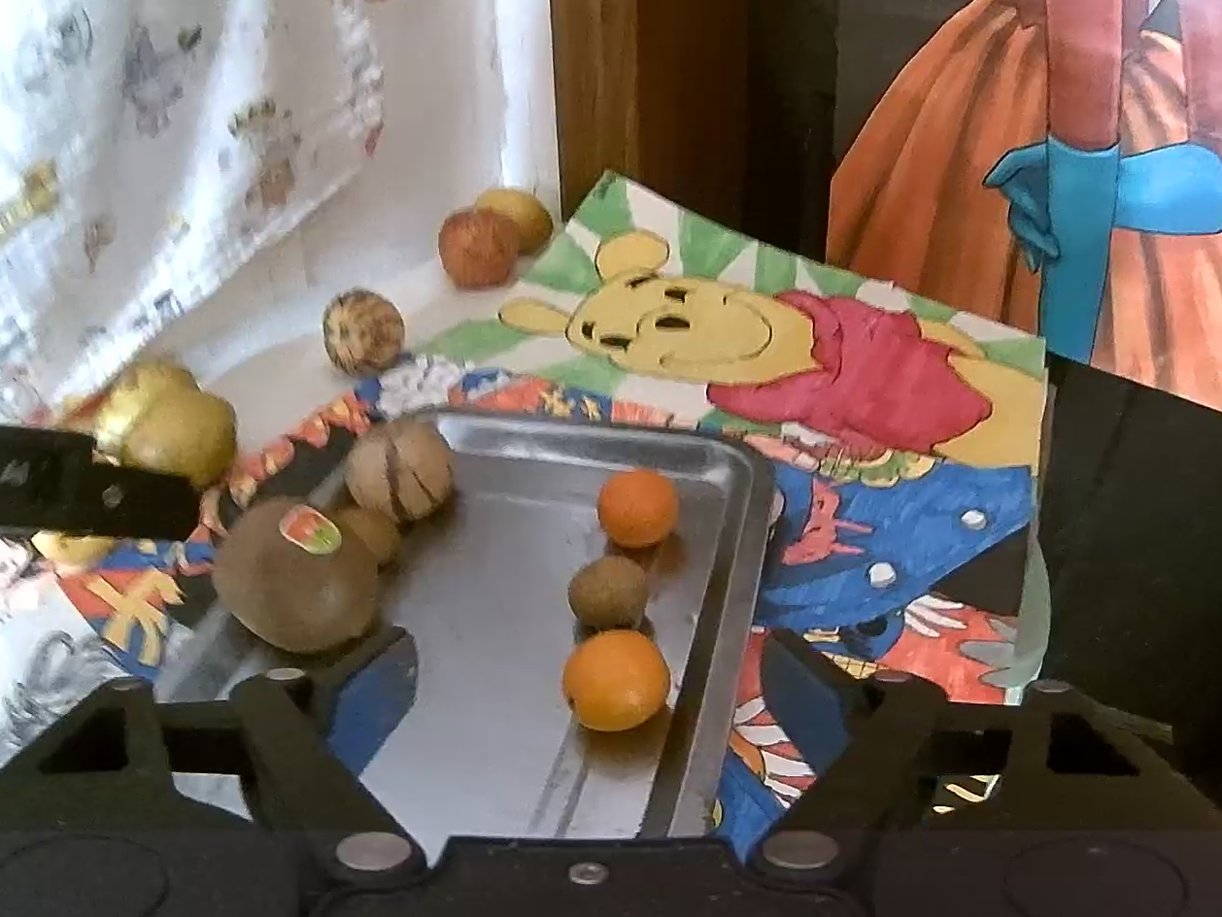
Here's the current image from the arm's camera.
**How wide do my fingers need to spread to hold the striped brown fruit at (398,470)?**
Approximately 4.9 cm

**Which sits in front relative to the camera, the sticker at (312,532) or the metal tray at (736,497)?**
The sticker

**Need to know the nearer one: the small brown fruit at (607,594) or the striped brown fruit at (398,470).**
The small brown fruit

